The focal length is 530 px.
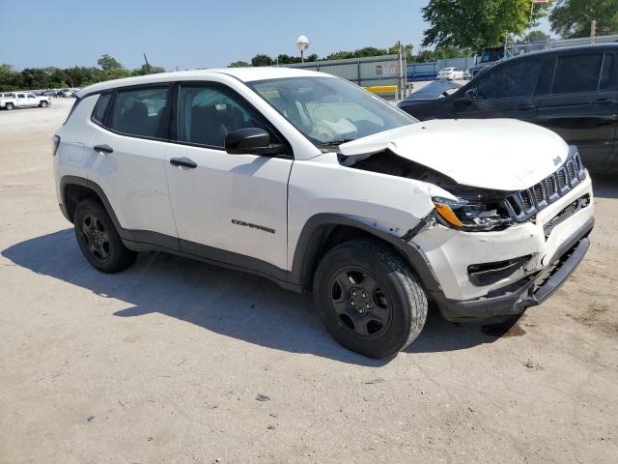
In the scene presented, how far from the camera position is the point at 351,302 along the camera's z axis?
326 cm

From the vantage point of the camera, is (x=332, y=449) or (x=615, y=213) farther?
(x=615, y=213)

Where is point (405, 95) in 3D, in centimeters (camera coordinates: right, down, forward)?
(381, -541, 2094)

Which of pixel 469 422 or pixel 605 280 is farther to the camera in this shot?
pixel 605 280

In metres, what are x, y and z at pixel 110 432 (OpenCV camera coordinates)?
(-1.05, 1.06, 2.80)

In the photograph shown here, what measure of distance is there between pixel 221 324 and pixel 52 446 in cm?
142

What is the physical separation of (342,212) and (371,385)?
3.31 feet

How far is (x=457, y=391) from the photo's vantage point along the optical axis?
2908 mm

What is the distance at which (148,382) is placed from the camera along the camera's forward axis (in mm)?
3240

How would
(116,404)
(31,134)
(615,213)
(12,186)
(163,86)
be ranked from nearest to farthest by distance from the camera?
1. (116,404)
2. (163,86)
3. (615,213)
4. (12,186)
5. (31,134)

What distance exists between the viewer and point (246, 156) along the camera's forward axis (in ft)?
11.8

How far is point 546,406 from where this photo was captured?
273 centimetres

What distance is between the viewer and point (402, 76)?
66.0 feet

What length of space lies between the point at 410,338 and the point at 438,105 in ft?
17.9

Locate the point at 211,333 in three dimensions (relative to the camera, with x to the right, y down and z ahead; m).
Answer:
(-0.70, 0.72, 3.79)

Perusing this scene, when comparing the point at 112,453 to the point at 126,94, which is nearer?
the point at 112,453

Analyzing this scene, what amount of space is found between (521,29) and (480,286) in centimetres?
5302

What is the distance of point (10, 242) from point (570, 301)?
6118mm

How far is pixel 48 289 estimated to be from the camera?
4867 millimetres

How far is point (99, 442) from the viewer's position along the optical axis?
2730 mm

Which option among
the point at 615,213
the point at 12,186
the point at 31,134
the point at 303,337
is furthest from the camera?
the point at 31,134

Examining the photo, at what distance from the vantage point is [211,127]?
3.94 meters

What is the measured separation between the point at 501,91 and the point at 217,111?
4.68 metres
